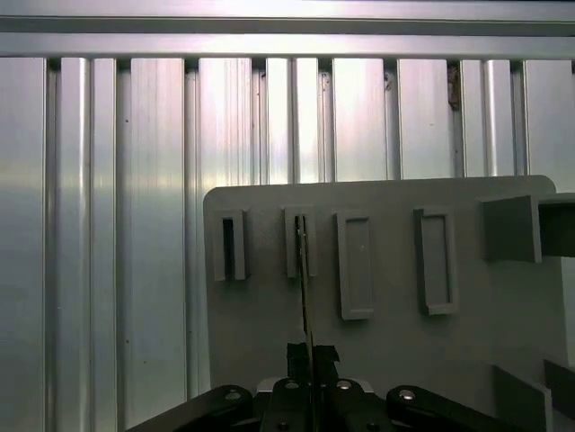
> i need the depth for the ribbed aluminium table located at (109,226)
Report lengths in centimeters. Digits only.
20.4
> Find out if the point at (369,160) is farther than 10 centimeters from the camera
Yep
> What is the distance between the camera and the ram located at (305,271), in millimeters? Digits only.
168
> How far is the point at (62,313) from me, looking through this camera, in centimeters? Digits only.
20.1
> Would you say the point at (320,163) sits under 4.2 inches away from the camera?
Nope
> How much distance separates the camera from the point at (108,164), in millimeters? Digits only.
206
